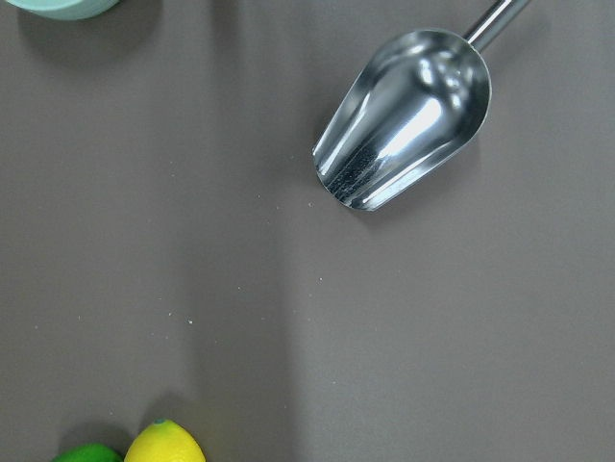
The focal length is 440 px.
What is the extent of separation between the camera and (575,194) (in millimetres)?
353

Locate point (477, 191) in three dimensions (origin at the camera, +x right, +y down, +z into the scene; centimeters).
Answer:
(13.6, -3.1, 35.9)

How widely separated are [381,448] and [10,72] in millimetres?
460

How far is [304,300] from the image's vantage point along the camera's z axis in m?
0.371

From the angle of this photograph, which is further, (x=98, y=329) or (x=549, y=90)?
(x=98, y=329)

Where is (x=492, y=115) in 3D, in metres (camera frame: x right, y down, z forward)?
(0.149, -0.092, 0.359)

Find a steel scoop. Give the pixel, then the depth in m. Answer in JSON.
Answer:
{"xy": [404, 119], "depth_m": 0.342}

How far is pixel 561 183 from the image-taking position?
13.92 inches

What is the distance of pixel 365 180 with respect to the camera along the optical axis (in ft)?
1.150

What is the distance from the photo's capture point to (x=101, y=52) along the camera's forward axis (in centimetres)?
39.0

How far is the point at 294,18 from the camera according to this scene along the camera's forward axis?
1.233 ft

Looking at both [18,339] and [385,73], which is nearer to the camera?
[385,73]

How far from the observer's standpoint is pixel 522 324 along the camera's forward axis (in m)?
0.355

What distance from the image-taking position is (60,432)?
0.389m

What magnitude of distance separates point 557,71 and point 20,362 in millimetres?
518

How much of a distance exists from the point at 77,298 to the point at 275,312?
175mm

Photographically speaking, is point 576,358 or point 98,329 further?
point 98,329

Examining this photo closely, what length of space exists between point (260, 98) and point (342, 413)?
0.891ft
